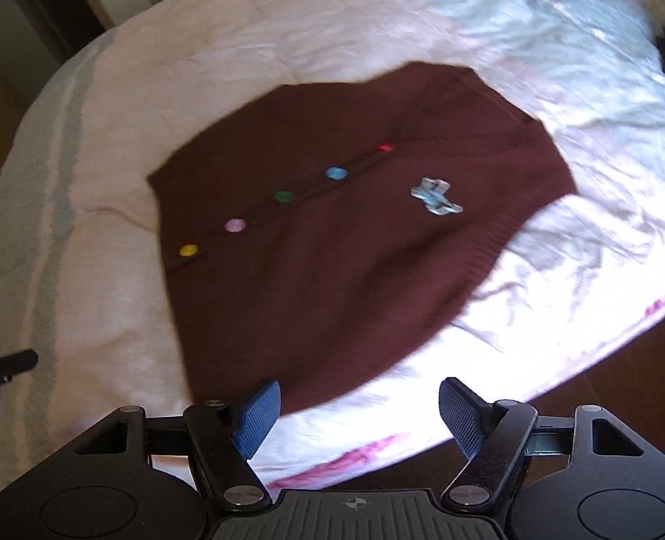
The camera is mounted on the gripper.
Is the point at 356,204 more than 6.7 inches from where the picture was taken?
Yes.
Tell me how far into the scene the point at 268,98 sits, measured from the camera. Tell me briefly.
Roughly 19.4 inches.
Tell me the distance from the camera to the point at 103,78. Tell me briefly.
28.4 inches.
Between the point at 98,369 and the point at 262,496, which is nearer the lens? Answer in a sentence.
The point at 262,496 is closest.
From this vantage point, how far off is the point at 448,109? Answer in a sentence.
Its depth is about 15.8 inches.
I want to know how far the point at 649,79 is from the camera. Answer in a sentence.
It's roughly 15.6 inches from the lens.
Estimate the true distance between the point at 268,98 and the point at 356,204. Tell me briefly.
Roughly 9.8 inches.
